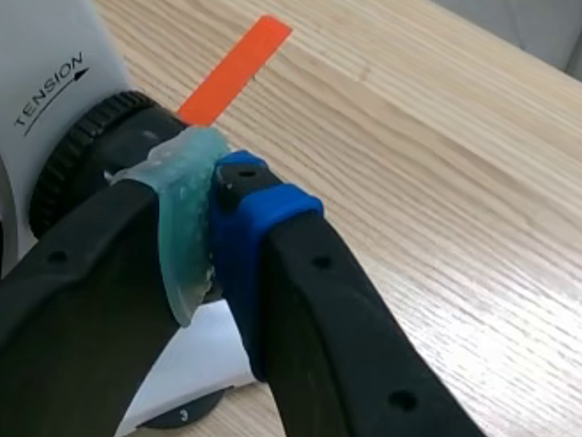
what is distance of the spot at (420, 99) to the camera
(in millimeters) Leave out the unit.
376

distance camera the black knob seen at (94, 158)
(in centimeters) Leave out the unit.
18.9

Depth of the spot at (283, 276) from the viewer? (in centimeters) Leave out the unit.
9.3

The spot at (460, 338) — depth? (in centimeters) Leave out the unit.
32.9

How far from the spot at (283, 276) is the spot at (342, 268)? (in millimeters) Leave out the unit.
8

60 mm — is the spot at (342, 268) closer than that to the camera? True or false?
False

